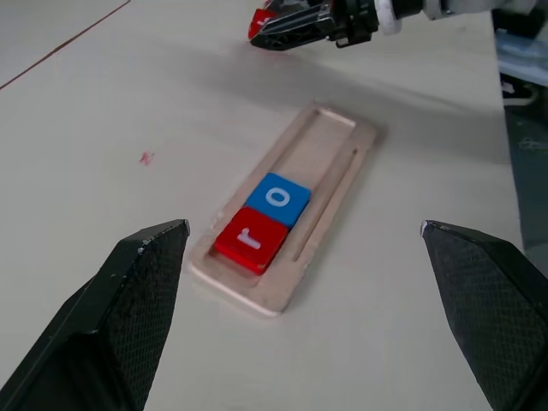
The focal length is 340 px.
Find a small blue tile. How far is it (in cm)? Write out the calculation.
Pixel: (280, 199)
Opposite edges: (257, 186), (301, 210)
Size in pixels = √((301 − 257)² + (210 − 186)²) = 50 px
True size ≈ 3.0 cm
Distance from the camera = focal length × true size / size in pixels = 340 × 3.0 / 50 = 20.4 cm
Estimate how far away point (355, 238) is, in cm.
20.3
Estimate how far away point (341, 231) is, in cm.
20.5
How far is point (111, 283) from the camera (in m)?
0.063
